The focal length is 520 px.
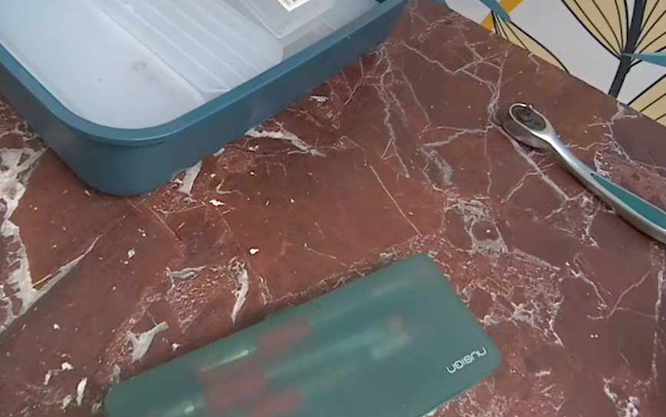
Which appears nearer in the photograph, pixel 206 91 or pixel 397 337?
pixel 397 337

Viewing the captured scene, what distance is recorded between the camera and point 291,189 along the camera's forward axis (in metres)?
0.361

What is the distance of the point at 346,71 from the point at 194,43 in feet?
0.525

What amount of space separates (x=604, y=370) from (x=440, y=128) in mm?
189

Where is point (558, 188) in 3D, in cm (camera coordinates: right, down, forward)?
(16.6, -1.6, 44.4)

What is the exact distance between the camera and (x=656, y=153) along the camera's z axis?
20.01 inches

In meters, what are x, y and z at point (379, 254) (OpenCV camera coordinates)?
(0.026, 0.027, 0.351)

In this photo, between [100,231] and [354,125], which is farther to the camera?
[354,125]

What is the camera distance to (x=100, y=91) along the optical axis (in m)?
0.289

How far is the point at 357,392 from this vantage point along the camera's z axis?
26.6cm

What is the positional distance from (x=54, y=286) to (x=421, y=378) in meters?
0.200

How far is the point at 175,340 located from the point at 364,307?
0.104 m

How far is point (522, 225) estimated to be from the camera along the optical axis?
0.407m

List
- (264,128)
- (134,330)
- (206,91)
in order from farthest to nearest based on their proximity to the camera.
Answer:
(264,128) → (206,91) → (134,330)

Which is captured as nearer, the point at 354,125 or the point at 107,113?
the point at 107,113

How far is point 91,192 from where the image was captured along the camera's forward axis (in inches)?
12.02

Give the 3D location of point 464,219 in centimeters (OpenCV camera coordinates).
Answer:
(8.7, 0.6, 39.3)

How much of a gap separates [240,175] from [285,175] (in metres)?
0.032

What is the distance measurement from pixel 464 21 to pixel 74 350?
477 mm

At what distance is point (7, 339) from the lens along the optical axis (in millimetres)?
240

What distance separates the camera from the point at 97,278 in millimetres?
276

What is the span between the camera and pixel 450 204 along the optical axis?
0.398 meters

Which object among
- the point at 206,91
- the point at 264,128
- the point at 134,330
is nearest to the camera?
the point at 134,330
